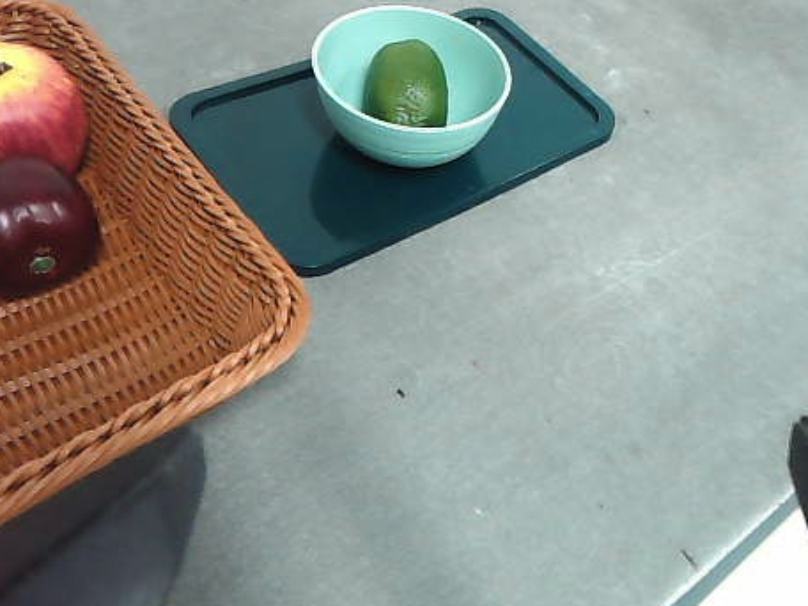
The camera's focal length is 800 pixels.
How far away along the pointing direction is the wicker basket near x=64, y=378 from the gripper fingertips? (Unit: cm)
=> 22.3 cm ahead.
How far away along the pointing direction is the apple near x=4, y=100 from the gripper fingertips? (Unit: cm)
=> 28.3 cm ahead.
How far away along the pointing direction is the bowl near x=477, y=68 from the gripper fingertips? (Unit: cm)
=> 42.1 cm ahead.
How far away along the pointing direction is the dark tray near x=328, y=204 from the gripper fingertips? (Unit: cm)
=> 34.9 cm ahead.
How far away along the pointing direction is the avocado from the gripper fingertips? (Unit: cm)
=> 39.0 cm ahead.
